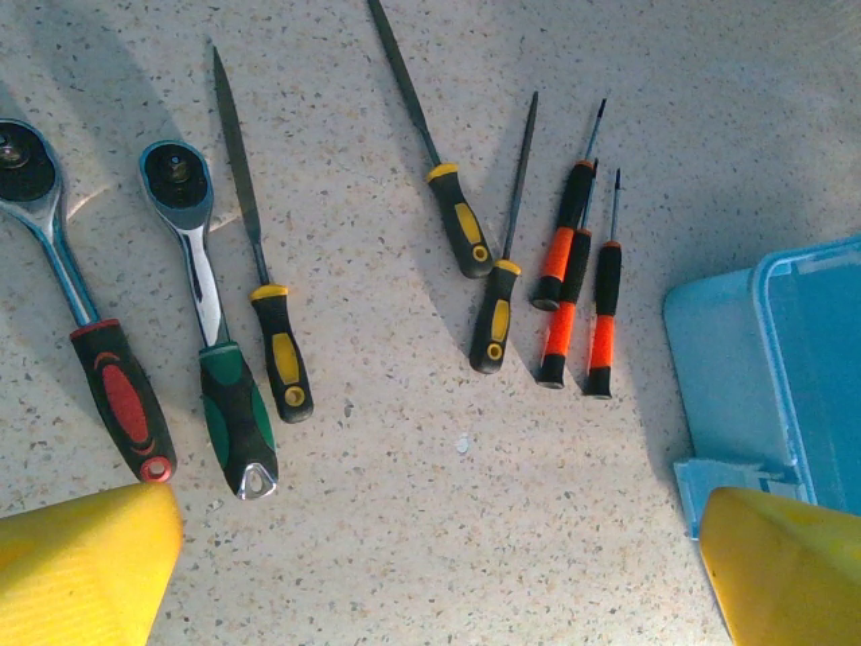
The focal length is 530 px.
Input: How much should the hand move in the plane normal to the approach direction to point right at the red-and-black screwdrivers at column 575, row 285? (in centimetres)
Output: right: 7.7 and down: 4.4
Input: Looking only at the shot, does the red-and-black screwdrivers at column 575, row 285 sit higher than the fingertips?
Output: yes
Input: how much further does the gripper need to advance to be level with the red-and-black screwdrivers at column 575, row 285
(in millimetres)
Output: 208
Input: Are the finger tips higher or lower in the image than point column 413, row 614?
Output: higher
